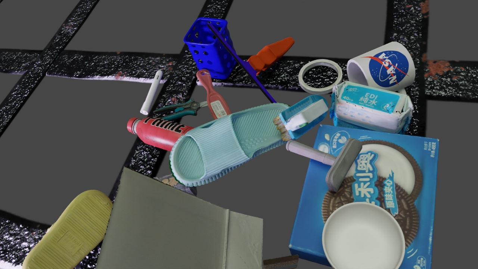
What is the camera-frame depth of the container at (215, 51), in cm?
80.4
